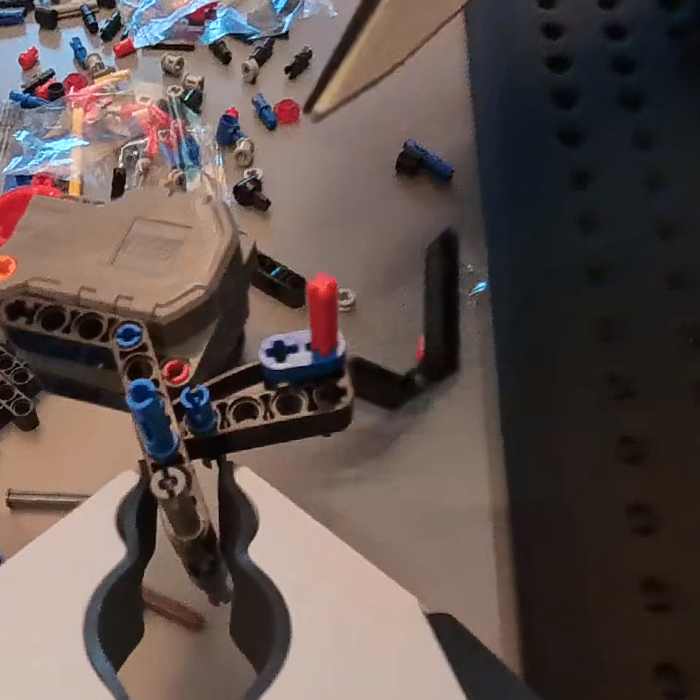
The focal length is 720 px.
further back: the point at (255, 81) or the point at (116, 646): the point at (255, 81)
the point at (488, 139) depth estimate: 31.6 cm
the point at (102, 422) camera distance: 22.3 cm
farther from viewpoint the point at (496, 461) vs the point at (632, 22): the point at (632, 22)
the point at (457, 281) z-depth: 27.2 cm
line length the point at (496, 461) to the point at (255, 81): 20.3 cm
